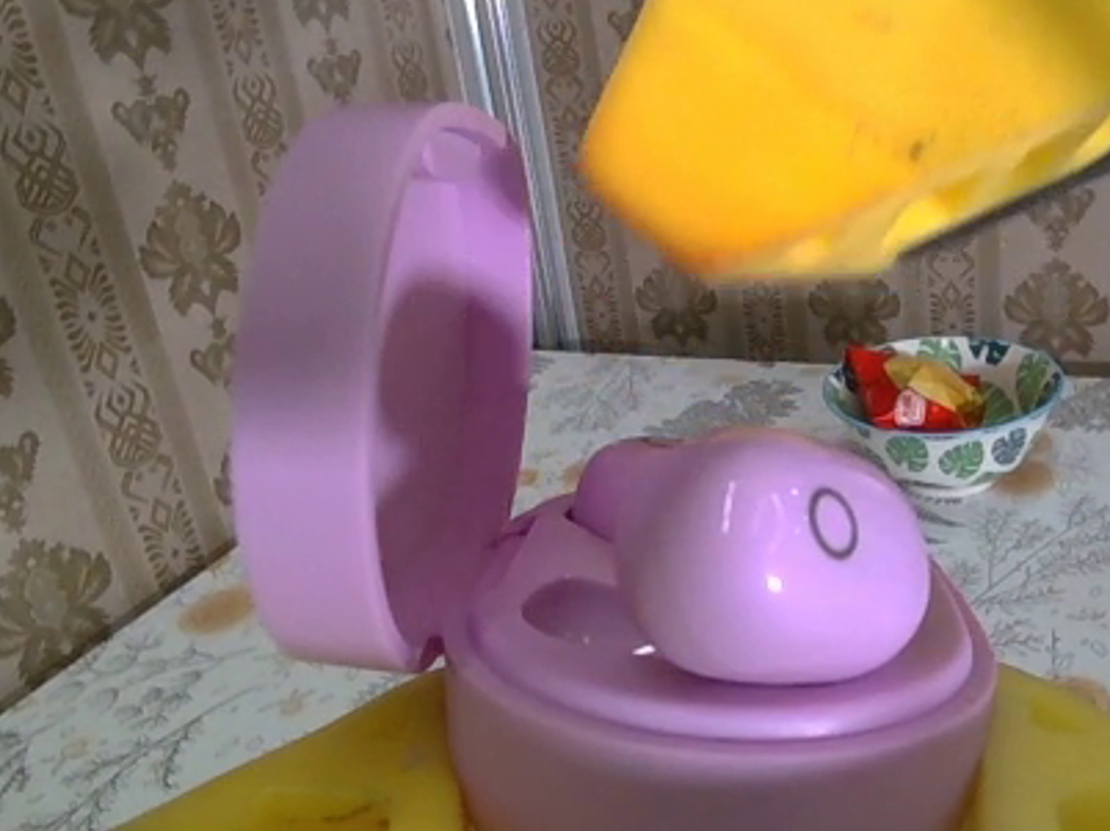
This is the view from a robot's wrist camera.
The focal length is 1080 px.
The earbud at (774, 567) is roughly 0.7 inches across.
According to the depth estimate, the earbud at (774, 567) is 2.3 inches from the camera.
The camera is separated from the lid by 2.2 inches.
